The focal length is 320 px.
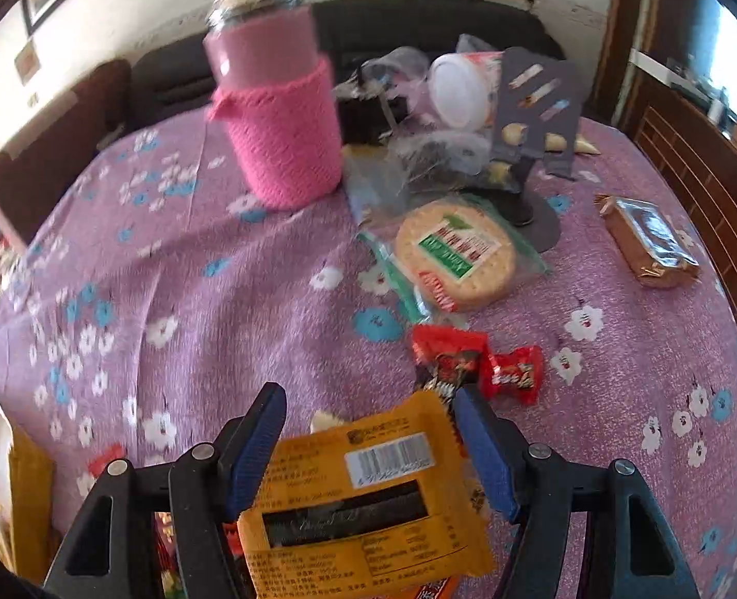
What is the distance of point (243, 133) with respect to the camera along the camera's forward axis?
175mm

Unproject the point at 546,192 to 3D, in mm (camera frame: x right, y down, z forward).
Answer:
(152, -92, 230)

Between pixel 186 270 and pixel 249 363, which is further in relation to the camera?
pixel 186 270

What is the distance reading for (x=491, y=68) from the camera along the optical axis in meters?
0.218

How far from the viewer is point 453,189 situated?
208mm

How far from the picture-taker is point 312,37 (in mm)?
142

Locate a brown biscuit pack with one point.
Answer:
(650, 240)

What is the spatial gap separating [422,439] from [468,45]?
88.1 cm

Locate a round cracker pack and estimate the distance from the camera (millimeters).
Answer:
(459, 256), 179 millimeters

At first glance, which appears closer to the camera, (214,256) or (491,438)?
(491,438)

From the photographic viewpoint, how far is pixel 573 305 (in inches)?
6.64

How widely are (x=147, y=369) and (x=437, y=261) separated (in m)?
0.190

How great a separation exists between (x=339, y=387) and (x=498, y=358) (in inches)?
3.10

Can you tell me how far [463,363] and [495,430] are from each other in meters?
0.059

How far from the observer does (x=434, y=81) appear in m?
0.265

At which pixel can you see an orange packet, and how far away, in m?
(366,508), 0.094 m

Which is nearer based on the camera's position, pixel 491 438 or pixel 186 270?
pixel 491 438

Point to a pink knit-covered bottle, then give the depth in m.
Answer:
(278, 122), 0.167 m

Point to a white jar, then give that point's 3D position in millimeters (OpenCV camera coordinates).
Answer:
(459,85), at (84, -199, 238)

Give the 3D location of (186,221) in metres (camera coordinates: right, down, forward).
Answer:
(-0.159, -0.069, 0.240)

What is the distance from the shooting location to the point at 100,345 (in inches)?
6.79

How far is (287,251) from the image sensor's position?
0.200 m

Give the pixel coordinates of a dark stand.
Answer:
[531,122]
